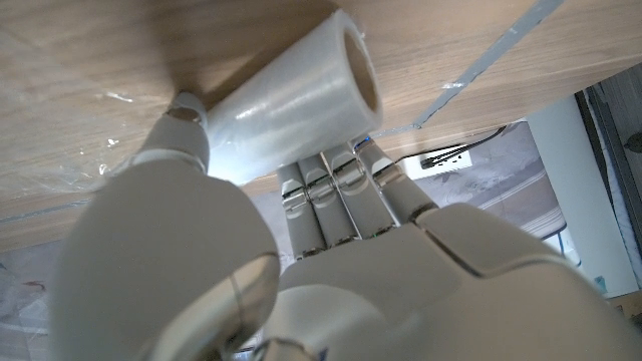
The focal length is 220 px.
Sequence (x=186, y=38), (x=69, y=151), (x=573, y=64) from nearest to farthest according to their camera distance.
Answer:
1. (x=186, y=38)
2. (x=69, y=151)
3. (x=573, y=64)

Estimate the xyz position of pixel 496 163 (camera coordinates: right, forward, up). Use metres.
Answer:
(0.423, 0.525, 0.048)

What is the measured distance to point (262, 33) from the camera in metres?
0.092

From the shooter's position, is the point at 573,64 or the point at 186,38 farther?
the point at 573,64

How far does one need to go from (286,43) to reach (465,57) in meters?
0.121

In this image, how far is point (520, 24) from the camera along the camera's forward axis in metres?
0.125

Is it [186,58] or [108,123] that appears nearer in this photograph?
[186,58]

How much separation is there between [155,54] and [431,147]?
452 mm

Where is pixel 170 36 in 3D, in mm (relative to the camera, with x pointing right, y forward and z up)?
(-56, 85, 53)

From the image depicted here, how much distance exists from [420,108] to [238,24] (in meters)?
0.188

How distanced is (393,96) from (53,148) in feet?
0.774

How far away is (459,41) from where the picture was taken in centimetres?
12.8

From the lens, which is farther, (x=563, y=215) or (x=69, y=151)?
(x=563, y=215)

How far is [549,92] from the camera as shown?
0.850 ft

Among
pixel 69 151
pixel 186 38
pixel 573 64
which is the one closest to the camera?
pixel 186 38

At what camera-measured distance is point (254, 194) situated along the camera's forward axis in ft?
1.624

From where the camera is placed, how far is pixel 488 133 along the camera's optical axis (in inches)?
16.21

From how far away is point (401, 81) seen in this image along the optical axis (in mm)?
157

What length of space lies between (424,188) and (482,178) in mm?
132

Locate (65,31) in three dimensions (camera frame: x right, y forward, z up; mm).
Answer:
(-84, 75, 48)

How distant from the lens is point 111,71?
0.311ft

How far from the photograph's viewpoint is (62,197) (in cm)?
23.6

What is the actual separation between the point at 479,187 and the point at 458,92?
426mm
